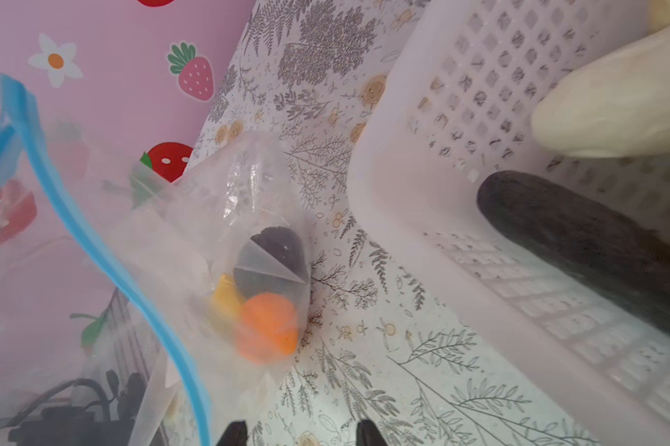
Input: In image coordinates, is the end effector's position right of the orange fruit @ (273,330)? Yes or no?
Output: Yes.
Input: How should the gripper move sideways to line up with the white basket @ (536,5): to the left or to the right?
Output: right
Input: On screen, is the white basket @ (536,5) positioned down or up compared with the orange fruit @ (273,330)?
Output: up
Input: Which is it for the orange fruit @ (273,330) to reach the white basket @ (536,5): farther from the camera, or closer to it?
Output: closer
